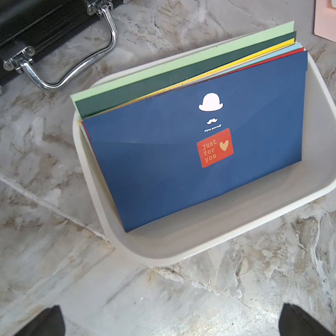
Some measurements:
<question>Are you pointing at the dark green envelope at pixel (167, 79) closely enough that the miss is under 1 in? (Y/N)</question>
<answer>N.</answer>
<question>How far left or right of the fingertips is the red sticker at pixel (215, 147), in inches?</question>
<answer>1.7 in to the right, approximately.</answer>
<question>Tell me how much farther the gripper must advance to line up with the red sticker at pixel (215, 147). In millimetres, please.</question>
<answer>Close to 156 mm.</answer>
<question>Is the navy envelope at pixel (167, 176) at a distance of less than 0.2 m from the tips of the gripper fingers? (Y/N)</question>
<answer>Y.</answer>
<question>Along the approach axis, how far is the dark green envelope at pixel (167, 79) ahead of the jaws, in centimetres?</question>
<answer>The dark green envelope at pixel (167, 79) is 16.0 cm ahead.</answer>
